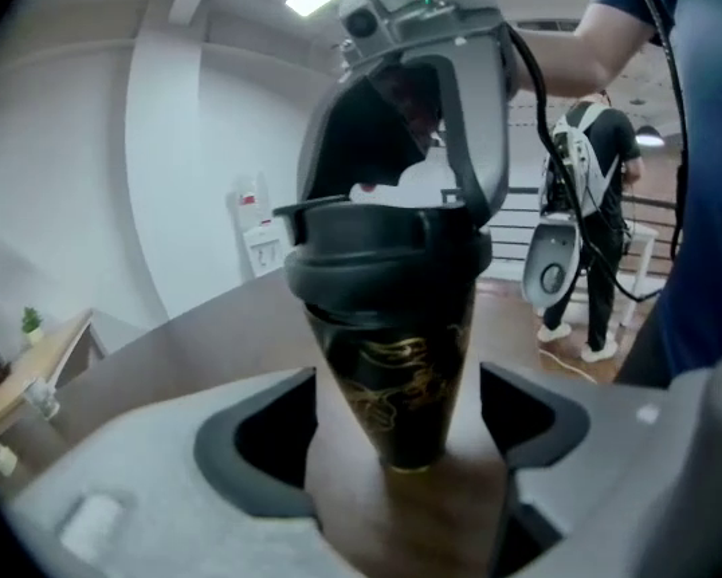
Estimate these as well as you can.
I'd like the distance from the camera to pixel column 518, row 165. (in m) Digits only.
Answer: 3.674
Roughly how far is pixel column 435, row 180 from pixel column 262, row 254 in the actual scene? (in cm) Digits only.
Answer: 344.3
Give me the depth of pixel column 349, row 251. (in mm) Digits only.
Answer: 93
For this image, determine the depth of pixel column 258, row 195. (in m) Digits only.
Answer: 1.374
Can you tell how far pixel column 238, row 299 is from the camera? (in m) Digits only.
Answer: 0.545
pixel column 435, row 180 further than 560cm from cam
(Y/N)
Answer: N.
